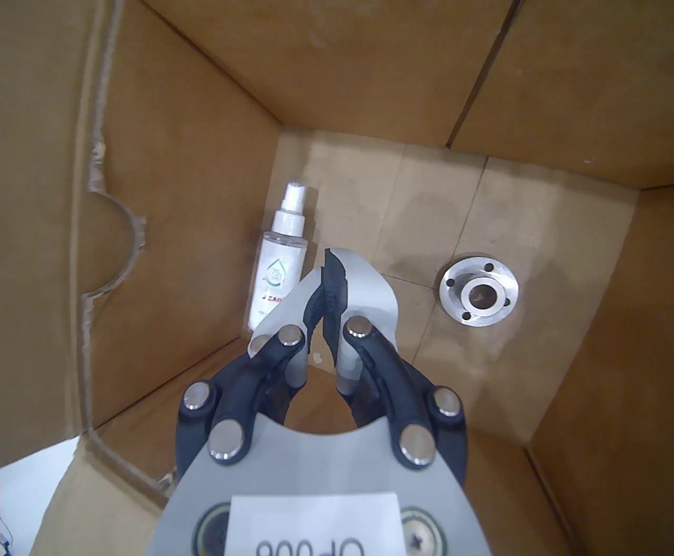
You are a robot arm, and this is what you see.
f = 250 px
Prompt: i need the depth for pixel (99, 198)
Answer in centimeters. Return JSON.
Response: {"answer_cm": 11.3}

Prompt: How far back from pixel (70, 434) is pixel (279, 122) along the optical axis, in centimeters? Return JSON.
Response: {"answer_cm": 9.0}

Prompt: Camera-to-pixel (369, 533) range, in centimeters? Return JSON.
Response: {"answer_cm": 4.6}

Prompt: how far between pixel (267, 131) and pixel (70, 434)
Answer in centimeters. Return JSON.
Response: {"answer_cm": 24.1}

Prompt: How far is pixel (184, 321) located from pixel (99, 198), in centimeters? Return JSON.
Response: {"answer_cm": 10.2}

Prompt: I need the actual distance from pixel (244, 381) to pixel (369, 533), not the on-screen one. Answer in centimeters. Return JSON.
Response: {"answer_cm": 4.5}

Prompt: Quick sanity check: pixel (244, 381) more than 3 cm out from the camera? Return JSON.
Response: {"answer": true}

